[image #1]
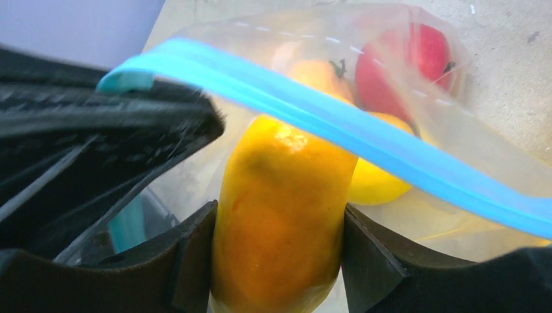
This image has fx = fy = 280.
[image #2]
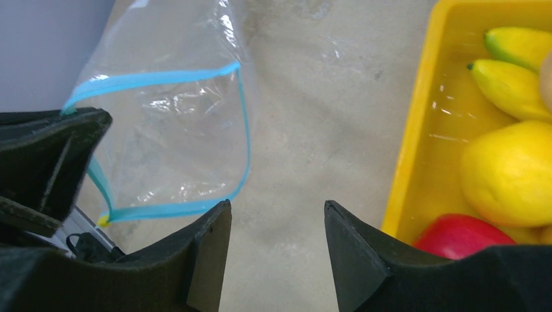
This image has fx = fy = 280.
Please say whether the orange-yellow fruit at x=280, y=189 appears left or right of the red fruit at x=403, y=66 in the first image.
Left.
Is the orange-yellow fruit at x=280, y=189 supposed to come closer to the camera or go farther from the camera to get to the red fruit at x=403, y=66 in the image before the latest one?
Farther.
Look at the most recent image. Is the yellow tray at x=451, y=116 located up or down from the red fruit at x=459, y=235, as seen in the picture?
Up.
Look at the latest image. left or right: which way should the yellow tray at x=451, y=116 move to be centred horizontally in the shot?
Left.
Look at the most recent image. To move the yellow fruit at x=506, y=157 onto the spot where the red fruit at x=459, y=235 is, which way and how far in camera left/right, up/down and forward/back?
Left by 2.4 centimeters, down by 5.5 centimeters and forward by 1.2 centimeters.
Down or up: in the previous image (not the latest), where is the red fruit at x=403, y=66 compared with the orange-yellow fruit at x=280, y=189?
Up.
